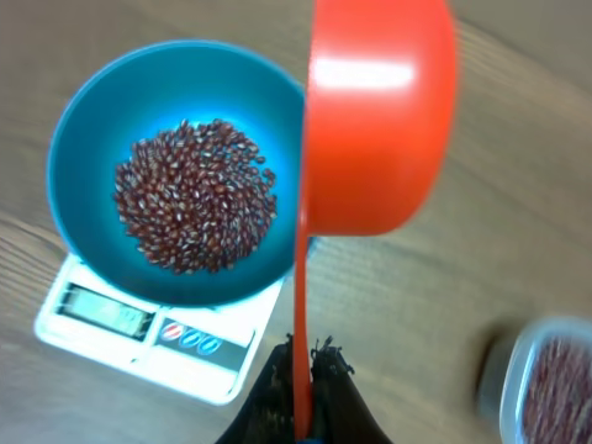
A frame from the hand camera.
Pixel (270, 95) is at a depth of 28 cm.
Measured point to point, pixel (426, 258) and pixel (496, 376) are 11 cm apart.
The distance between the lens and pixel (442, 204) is 37 cm.
